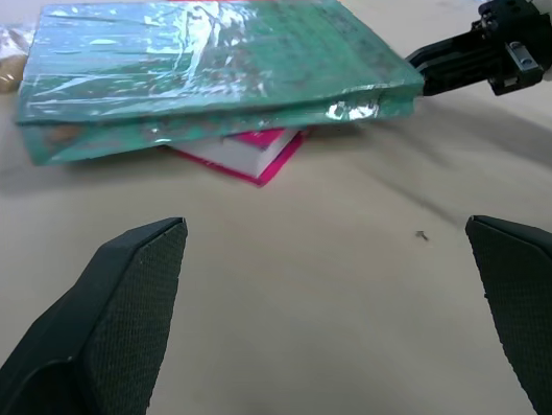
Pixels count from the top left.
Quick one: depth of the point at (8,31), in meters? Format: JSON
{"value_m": 0.354}
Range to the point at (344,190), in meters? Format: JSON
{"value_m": 0.251}
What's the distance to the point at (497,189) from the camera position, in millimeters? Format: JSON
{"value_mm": 257}
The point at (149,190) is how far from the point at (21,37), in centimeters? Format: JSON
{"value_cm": 22.5}
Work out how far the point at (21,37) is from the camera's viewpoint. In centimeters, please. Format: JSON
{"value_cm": 34.9}
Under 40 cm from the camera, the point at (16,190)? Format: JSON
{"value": true}
